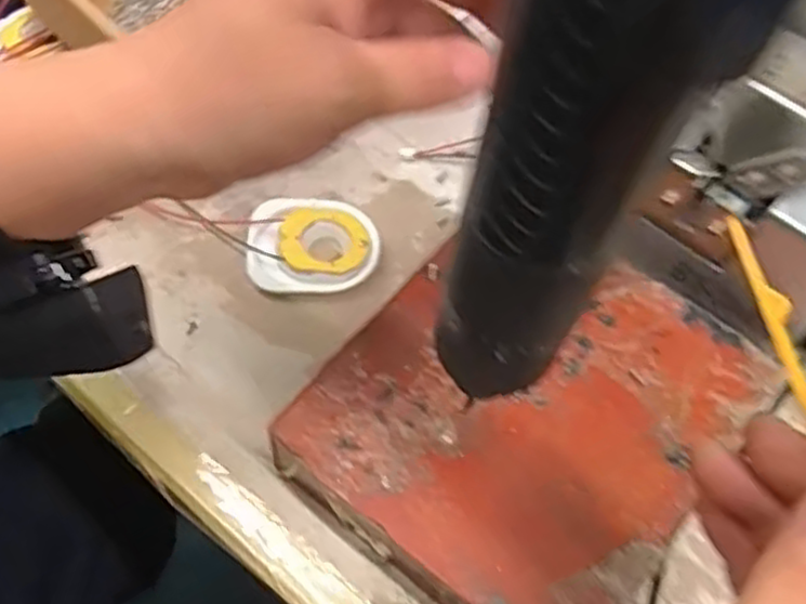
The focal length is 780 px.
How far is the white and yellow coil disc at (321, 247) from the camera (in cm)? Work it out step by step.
Endpoints: (245, 245), (380, 245)
Real size ≈ 6.0 cm
Apparent size = 380 − 245 = 135 px
Distance = focal length × real size / apparent size = 780 × 6.0 / 135 = 34.7 cm
